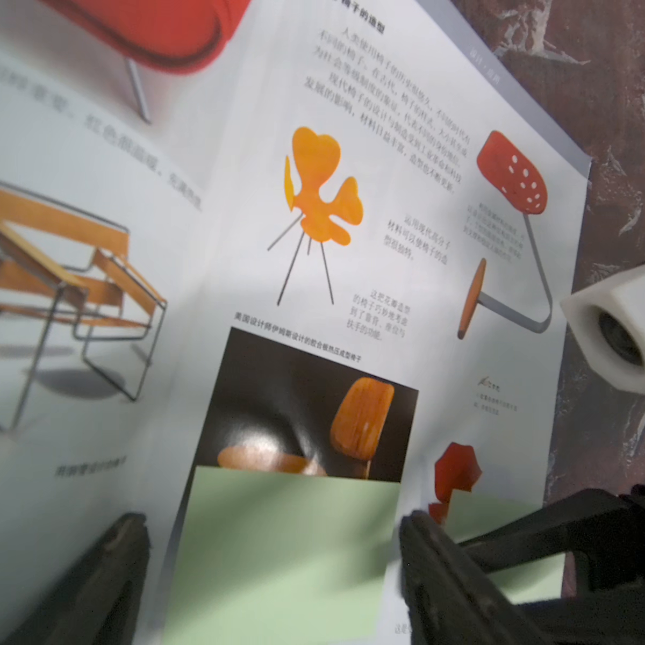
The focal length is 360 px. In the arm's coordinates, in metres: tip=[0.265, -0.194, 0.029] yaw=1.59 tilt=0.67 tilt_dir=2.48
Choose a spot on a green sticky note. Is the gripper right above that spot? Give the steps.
Green sticky note: at (283, 564)
Where the gripper would land: (247, 498)
Gap right in the picture ≈ 0.012 m
Gap up in the picture ≈ -0.022 m
Picture right, in the arm's axes = (cos(yaw), sin(yaw)) = (cos(1.59), sin(1.59)) = (-0.019, 1.000)
Picture up, in the arm's axes = (-sin(yaw), cos(yaw)) = (-1.000, -0.019)
Move = gap right · picture right + gap up · picture up = 0.012 · (-0.019, 1.000) + (-0.022) · (-1.000, -0.019) = (0.022, 0.012) m
New position = tip + move = (0.265, -0.194) + (0.022, 0.012) = (0.287, -0.182) m
Length of the move = √(0.022² + 0.012²) = 0.025 m
Lined up (within 0.02 m)? 0.025 ≥ 0.02, so no
